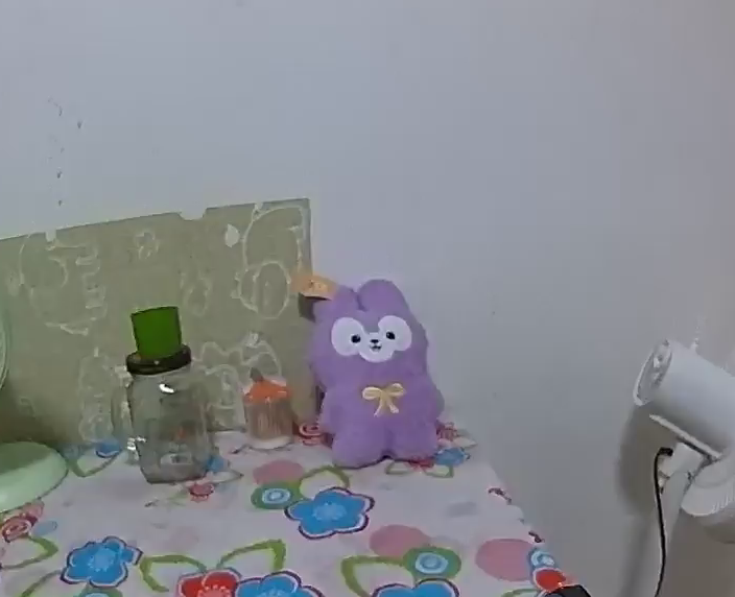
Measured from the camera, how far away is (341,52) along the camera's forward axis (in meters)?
0.741

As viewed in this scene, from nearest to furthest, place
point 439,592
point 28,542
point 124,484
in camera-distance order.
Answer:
point 439,592
point 28,542
point 124,484

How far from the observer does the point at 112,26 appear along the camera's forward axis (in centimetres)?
68.7

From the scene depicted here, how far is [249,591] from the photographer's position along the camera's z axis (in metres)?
0.463

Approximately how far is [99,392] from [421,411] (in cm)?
40.9

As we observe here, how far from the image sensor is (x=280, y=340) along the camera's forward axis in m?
0.796

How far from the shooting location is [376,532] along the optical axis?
0.544 metres

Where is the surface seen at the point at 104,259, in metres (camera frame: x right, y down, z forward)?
(-0.317, -0.055, 0.742)

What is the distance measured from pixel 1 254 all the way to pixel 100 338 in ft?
0.562

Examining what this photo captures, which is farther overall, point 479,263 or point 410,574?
point 479,263

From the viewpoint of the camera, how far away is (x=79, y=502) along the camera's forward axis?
2.009 ft

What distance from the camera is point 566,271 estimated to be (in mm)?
837

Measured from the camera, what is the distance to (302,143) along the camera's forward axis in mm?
755

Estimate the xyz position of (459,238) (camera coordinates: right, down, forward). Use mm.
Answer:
(117, -77, 807)

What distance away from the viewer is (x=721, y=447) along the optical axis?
0.717 meters

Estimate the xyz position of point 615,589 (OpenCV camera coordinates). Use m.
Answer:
(0.443, 0.471, 0.964)

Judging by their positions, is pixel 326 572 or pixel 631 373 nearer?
pixel 326 572

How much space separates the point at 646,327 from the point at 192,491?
0.658 metres

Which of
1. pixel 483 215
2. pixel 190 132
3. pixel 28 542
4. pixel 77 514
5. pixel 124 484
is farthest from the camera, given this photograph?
pixel 483 215

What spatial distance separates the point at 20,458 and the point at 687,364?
0.817 meters

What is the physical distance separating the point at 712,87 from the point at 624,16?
6.74 inches

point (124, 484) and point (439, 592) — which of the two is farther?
point (124, 484)

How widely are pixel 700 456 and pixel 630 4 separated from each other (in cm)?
60.5
